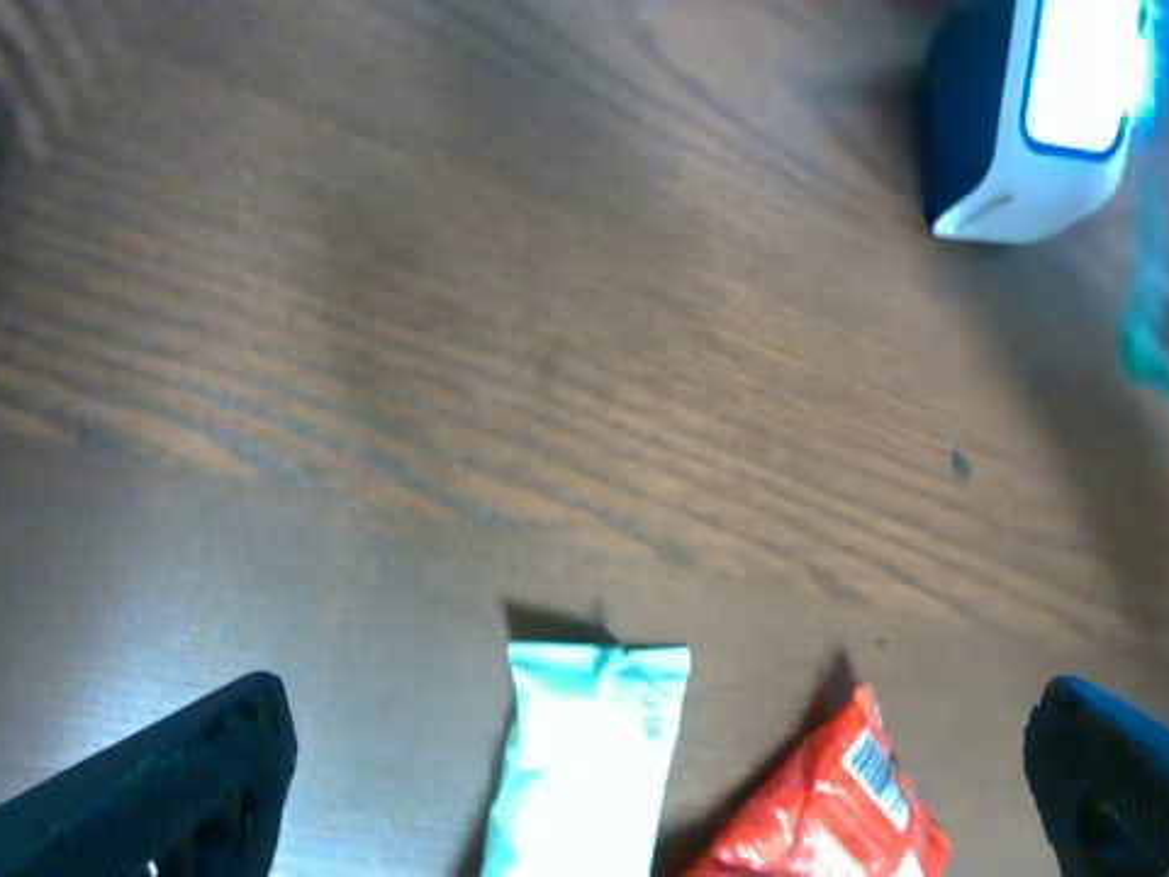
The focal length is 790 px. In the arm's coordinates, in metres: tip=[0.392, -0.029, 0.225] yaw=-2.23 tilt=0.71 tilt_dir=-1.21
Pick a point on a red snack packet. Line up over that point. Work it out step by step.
Red snack packet: at (843, 805)
Spot straight below the gripper: (400, 598)
Offset right in the picture ≈ 0.186 m
Offset up in the picture ≈ -0.090 m
Picture right, in the arm's axes = (cos(yaw), sin(yaw)) = (cos(-2.23), sin(-2.23)) = (-0.612, -0.790)
Picture up, in the arm's axes = (-sin(yaw), cos(yaw)) = (0.790, -0.612)
Move = offset right * picture right + offset up * picture up = 0.186 * (-0.612, -0.790) + (-0.090) * (0.790, -0.612) = (-0.185, -0.092) m
Target = tip + move = (0.392, -0.029) + (-0.185, -0.092) = (0.207, -0.121) m
Length of the move = sqrt((-0.185)^2 + (-0.092)^2) = 0.207 m
Lined up already (within 0.02 m)? 0.207 >= 0.02, so no
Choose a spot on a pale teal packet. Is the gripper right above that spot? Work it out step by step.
Pale teal packet: at (597, 756)
Spot straight below the gripper: (400, 598)
Offset right in the picture ≈ 0.071 m
Offset up in the picture ≈ -0.057 m
Picture right, in the arm's axes = (cos(yaw), sin(yaw)) = (cos(-2.23), sin(-2.23)) = (-0.612, -0.790)
Picture up, in the arm's axes = (-sin(yaw), cos(yaw)) = (0.790, -0.612)
Move = offset right * picture right + offset up * picture up = 0.071 * (-0.612, -0.790) + (-0.057) * (0.790, -0.612) = (-0.088, -0.021) m
Target = tip + move = (0.392, -0.029) + (-0.088, -0.021) = (0.304, -0.050) m
Length of the move = sqrt((-0.088)^2 + (-0.021)^2) = 0.090 m
Lined up (within 0.02 m)? 0.090 >= 0.02, so no
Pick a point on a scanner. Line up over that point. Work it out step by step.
Scanner: at (1038, 110)
Spot straight below the gripper: (400, 598)
Offset right in the picture ≈ 0.266 m
Offset up in the picture ≈ 0.226 m
Picture right, in the arm's axes = (cos(yaw), sin(yaw)) = (cos(-2.23), sin(-2.23)) = (-0.612, -0.790)
Picture up, in the arm's axes = (-sin(yaw), cos(yaw)) = (0.790, -0.612)
Move = offset right * picture right + offset up * picture up = 0.266 * (-0.612, -0.790) + 0.226 * (0.790, -0.612) = (0.016, -0.348) m
Target = tip + move = (0.392, -0.029) + (0.016, -0.348) = (0.408, -0.377) m
Length of the move = sqrt(0.016^2 + (-0.348)^2) = 0.348 m
Lined up already (within 0.02 m)? 0.348 >= 0.02, so no
